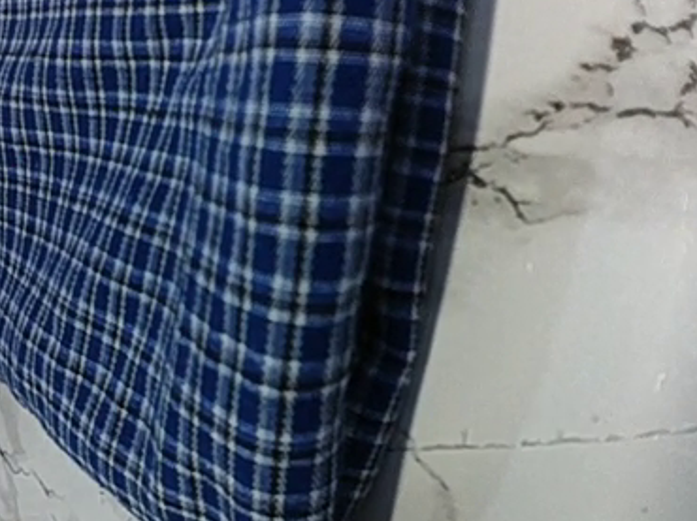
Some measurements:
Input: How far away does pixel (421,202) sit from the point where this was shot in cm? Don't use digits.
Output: Eight centimetres.
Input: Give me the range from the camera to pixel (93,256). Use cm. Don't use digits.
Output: Eleven centimetres.
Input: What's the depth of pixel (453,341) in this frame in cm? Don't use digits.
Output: Eight centimetres.
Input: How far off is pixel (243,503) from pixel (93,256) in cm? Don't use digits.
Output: Six centimetres.
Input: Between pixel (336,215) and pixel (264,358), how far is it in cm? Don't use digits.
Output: Two centimetres.
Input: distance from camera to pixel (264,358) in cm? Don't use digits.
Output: Seven centimetres.
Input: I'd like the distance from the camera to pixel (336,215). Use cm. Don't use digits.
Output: Seven centimetres.
